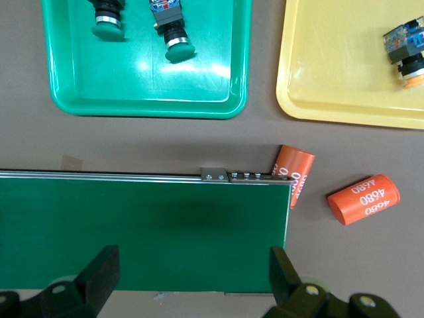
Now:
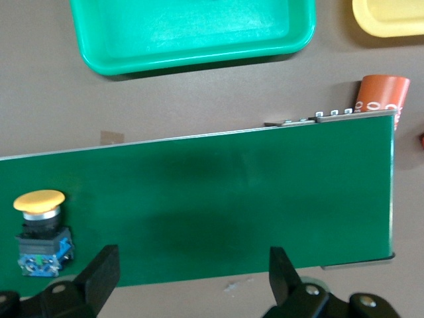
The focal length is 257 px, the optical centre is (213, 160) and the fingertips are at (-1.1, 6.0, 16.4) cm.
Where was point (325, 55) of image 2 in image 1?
[257, 120]
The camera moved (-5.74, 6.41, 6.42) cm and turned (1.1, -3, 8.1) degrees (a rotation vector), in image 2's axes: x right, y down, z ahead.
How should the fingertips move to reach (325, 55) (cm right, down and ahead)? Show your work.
Same point in image 1: (257, 120)
Lens distortion: small
Without the rotation = (257, 120) rotated by (-1.1, 3, -8.1) degrees = (265, 118)
Parallax in y = 118 - 55 = 63 px
Pixels from centre = 118 - 160 = -42 px
Depth = (focal length × move down - pixels from centre × move ahead) / parallax = (257 × 6.41 - (-42) × 6.42) / 63 = (1647.37 - (-269.64)) / 63 = 1917.01 / 63 = 30.4 cm
Right of the camera ≈ 13.4 cm
Down from the camera ≈ -12.6 cm
Offset = (right, down, depth) - fingertips = (13.4, -12.6, 30.4) - (-1.1, 6.0, 16.4) = (14.5, -18.6, 14.0) cm
Would closing now pinch that exact spot? no
